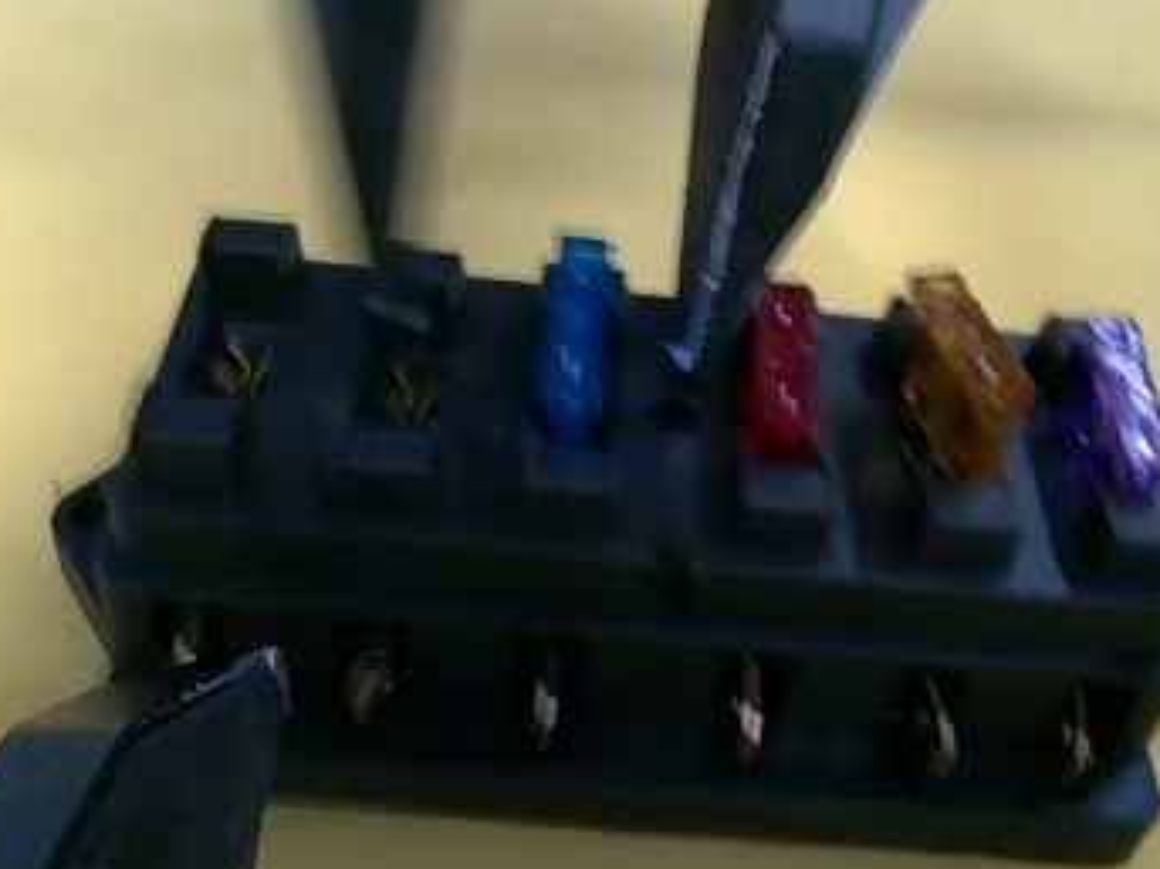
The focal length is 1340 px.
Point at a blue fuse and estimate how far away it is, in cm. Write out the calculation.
Location: (583, 282)
Opposite edges: (563, 444), (588, 239)
Size in the image = √((588 − 563)² + (444 − 239)²) = 207 px
Physical size ≈ 1.7 cm
Depth = focal length × physical size ÷ size in the image = 1340 × 1.7 ÷ 207 = 11.0 cm
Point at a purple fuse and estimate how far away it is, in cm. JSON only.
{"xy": [1110, 410], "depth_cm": 11.3}
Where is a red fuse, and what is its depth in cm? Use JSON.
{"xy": [779, 417], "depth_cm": 10.8}
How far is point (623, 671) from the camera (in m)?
0.112
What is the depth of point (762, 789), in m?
0.116
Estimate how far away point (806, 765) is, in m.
0.117
